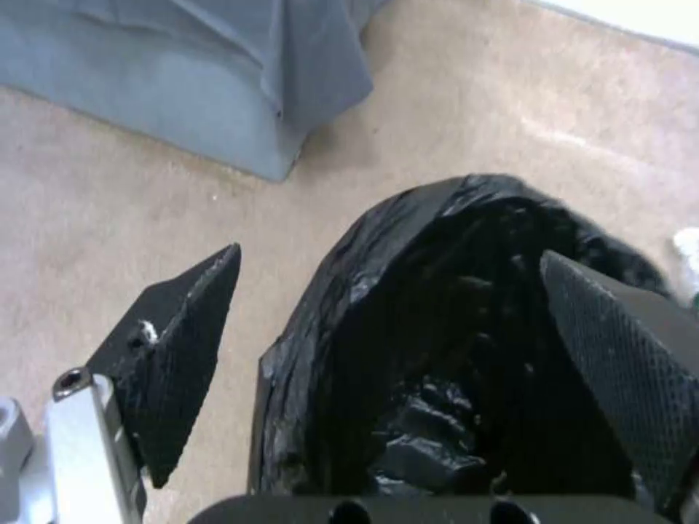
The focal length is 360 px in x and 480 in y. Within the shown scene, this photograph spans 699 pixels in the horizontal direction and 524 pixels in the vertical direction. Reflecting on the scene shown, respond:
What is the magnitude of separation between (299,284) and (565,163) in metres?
0.52

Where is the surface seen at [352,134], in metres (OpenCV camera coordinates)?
(0.007, -0.185, 0.662)

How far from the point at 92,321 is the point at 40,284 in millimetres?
96

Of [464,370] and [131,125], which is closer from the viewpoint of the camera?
[464,370]

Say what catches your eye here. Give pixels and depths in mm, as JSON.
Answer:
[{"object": "black bag", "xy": [436, 306], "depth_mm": 319}]

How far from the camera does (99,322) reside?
464mm

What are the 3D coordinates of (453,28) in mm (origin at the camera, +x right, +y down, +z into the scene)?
(252, -432, 855)

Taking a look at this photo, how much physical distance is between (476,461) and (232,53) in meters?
0.48

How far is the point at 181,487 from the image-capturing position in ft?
1.26

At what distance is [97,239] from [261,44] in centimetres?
33.2

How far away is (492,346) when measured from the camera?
337 mm

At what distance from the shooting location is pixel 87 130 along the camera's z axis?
62.3 cm

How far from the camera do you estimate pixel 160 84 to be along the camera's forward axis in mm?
532

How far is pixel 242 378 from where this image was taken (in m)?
0.44

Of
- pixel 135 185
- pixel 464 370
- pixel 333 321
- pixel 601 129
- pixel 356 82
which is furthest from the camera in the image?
pixel 601 129

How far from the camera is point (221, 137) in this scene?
562 mm

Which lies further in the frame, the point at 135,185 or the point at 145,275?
the point at 135,185

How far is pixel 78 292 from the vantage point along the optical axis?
1.578 ft
